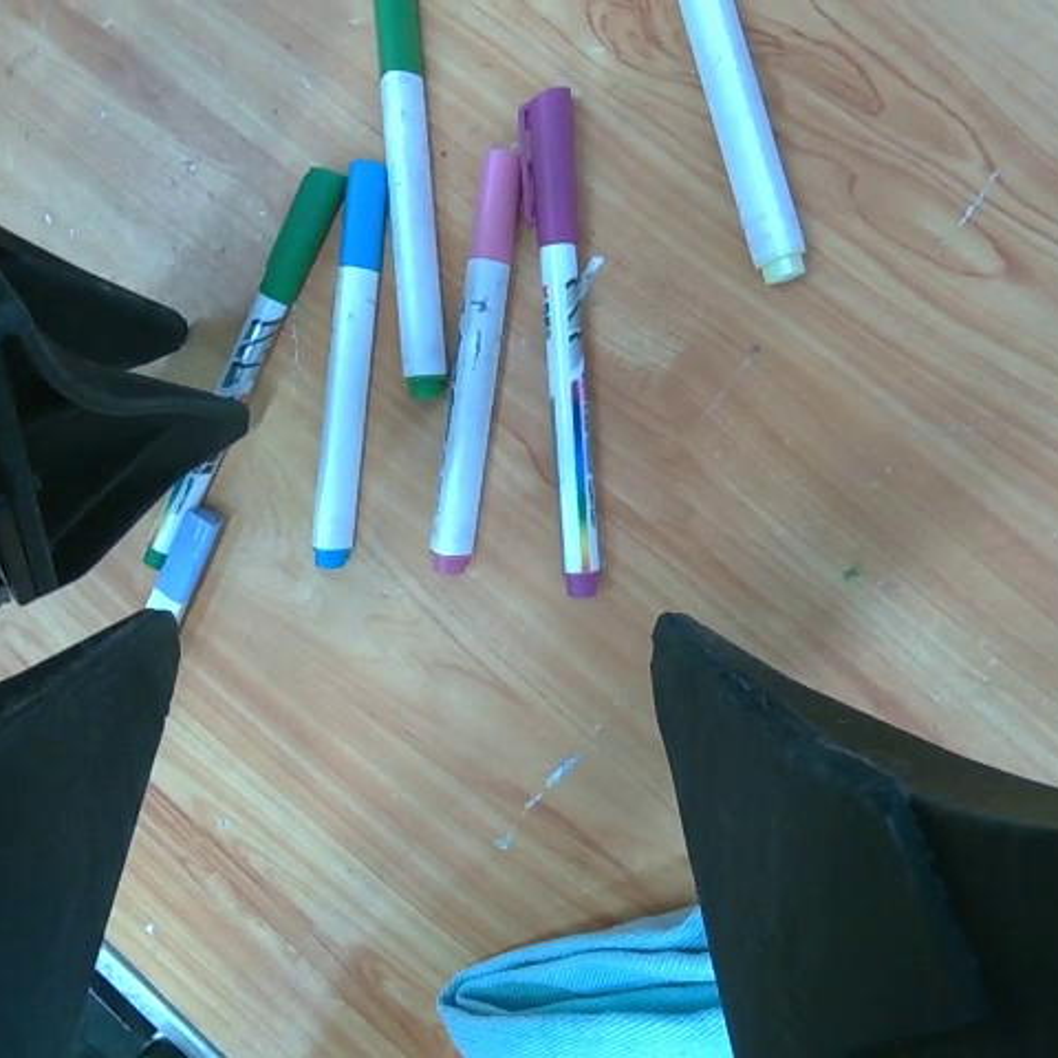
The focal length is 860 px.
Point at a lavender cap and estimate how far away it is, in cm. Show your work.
Pixel: (549, 120)
Edges: (546, 92), (552, 244)
Apparent size = sqrt((552 - 546)**2 + (244 - 92)**2) = 152 px
Real size ~ 4.0 cm
Depth = focal length * real size / apparent size = 860 * 4.0 / 152 = 22.6 cm
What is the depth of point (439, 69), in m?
0.249
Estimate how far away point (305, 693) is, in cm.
28.9
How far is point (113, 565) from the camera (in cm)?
30.4
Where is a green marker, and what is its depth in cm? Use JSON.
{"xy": [314, 208], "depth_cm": 25.5}
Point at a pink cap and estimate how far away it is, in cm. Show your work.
Pixel: (494, 221)
Edges: (491, 259), (505, 147)
Apparent size = sqrt((505 - 491)**2 + (259 - 147)**2) = 113 px
Real size ~ 3.1 cm
Depth = focal length * real size / apparent size = 860 * 3.1 / 113 = 23.6 cm
